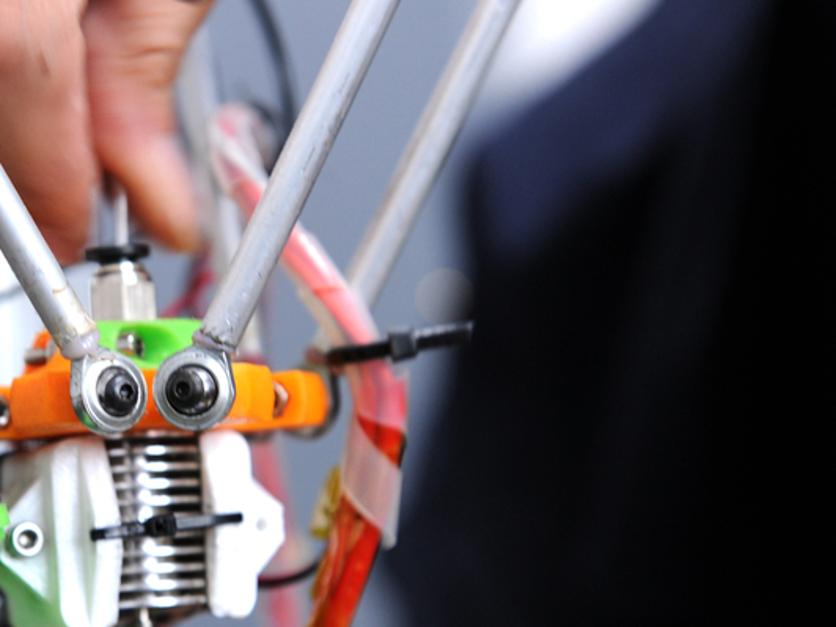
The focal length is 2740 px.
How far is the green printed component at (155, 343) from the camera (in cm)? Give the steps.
Edges: (98, 330), (200, 325)
Actual span: about 1.6 cm
Span in pixels = sqrt((200 - 98)^2 + (330 - 325)^2) = 102 px
Depth = focal length * actual span / span in pixels = 2740 * 1.6 / 102 = 43.0 cm
